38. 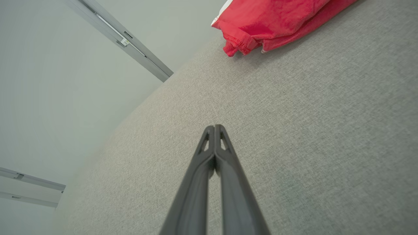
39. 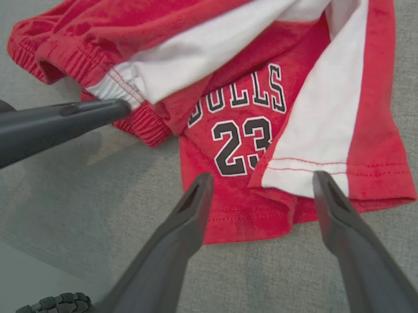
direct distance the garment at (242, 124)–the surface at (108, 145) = 4.9 inches
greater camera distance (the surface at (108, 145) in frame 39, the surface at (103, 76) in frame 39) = The surface at (108, 145) in frame 39
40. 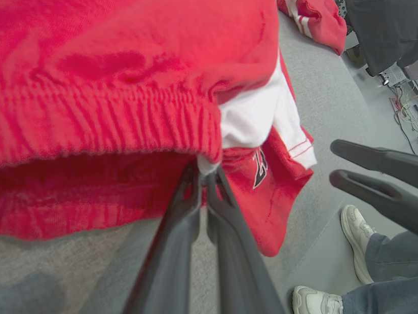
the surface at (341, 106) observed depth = 13.3 inches
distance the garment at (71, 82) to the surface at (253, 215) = 4.7 inches
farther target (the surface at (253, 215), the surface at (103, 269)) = The surface at (253, 215)
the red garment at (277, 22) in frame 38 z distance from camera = 6.9 inches
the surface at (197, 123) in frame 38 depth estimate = 8.9 inches
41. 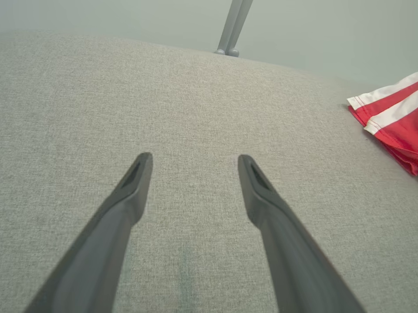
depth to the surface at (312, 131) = 12.0 inches
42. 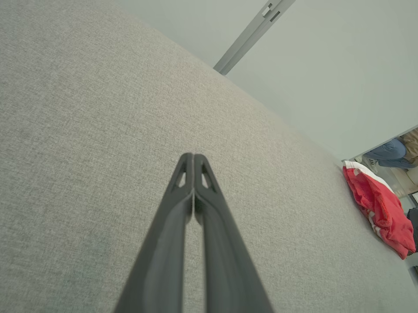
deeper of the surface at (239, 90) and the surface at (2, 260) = The surface at (239, 90)
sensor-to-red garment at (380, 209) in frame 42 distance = 18.8 inches
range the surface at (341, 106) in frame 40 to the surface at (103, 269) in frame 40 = 13.6 inches
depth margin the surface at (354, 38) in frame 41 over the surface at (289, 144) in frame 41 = 18.8 inches
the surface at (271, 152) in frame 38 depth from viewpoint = 5.8 inches
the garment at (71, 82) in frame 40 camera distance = 2.5 inches
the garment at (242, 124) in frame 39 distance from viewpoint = 5.2 inches
